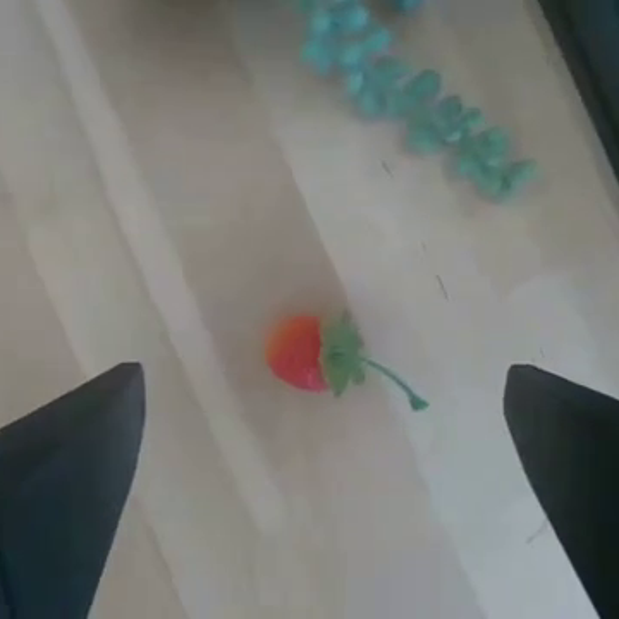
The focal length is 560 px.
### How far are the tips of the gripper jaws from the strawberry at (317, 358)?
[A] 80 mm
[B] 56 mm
A

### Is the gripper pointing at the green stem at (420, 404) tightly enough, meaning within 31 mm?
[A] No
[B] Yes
A

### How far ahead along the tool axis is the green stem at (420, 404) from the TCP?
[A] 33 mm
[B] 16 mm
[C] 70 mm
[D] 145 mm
C

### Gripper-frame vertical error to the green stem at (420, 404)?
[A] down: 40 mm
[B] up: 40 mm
A

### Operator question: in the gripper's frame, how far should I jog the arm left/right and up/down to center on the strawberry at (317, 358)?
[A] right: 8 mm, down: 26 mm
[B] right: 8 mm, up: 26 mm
A

